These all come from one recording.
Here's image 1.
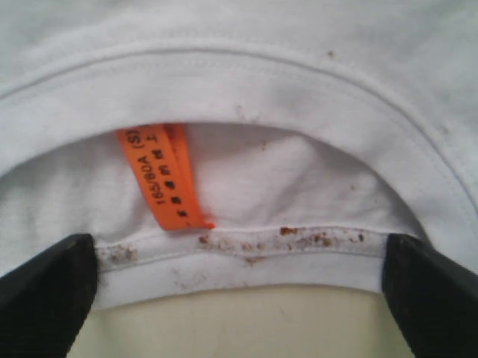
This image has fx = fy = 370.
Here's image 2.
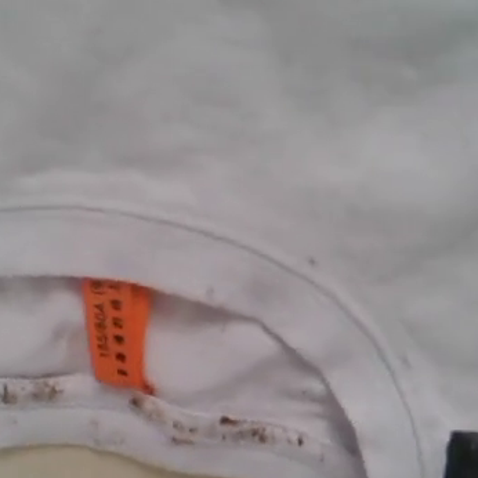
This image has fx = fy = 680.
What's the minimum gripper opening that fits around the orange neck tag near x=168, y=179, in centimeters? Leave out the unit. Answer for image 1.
1.6
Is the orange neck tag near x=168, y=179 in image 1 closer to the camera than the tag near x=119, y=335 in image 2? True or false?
True
